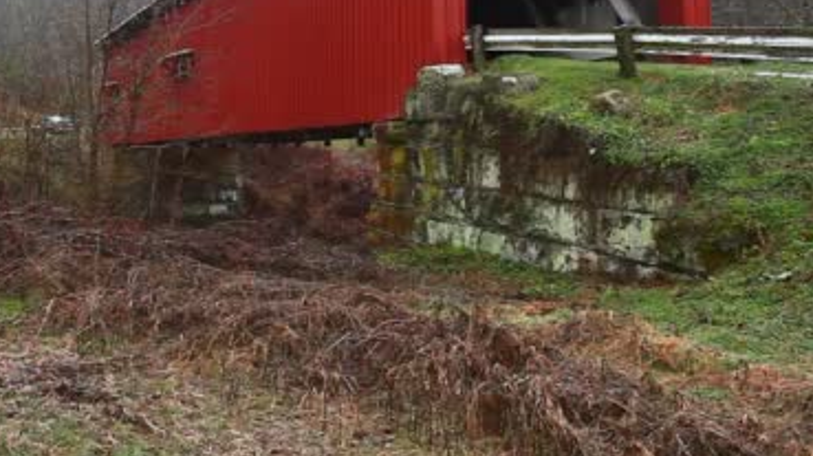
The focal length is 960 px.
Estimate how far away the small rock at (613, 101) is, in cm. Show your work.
Edge pixels: (590, 105), (630, 100)
Physical size ≈ 33.9 cm
Size in pixels = √((630 - 590)² + (105 - 100)²) = 40 px
Distance = focal length × physical size / size in pixels = 960 × 33.9 / 40 = 813.6 cm
